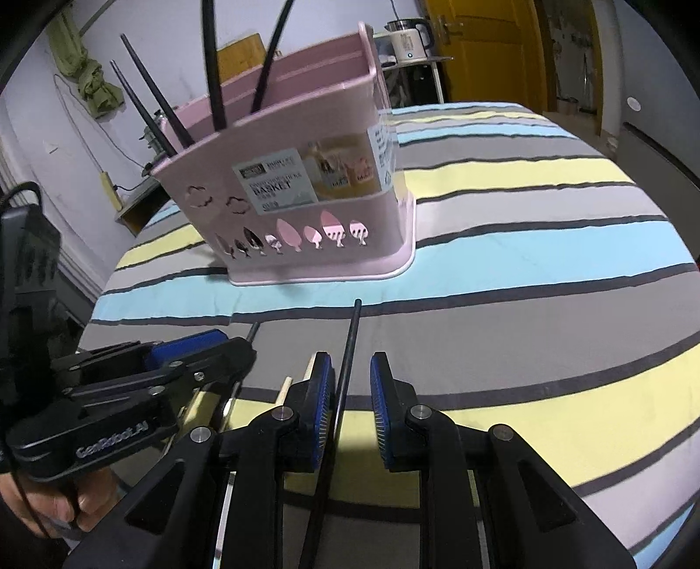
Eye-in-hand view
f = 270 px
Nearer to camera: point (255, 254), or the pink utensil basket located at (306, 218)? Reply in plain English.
Looks like the pink utensil basket located at (306, 218).

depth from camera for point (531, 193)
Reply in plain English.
Maybe 16.1 centimetres.

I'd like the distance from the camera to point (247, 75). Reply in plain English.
It's 14.4 centimetres away.

